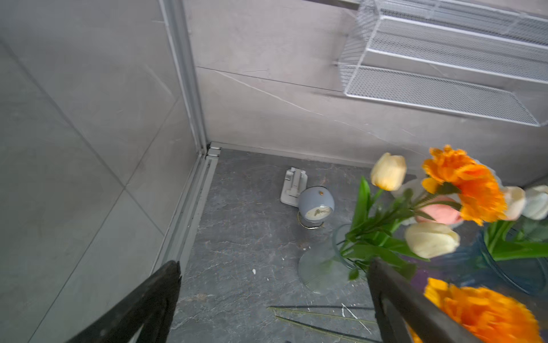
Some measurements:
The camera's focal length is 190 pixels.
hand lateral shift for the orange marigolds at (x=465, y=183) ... right: 18 cm
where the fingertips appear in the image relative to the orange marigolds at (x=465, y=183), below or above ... below
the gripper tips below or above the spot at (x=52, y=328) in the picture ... above
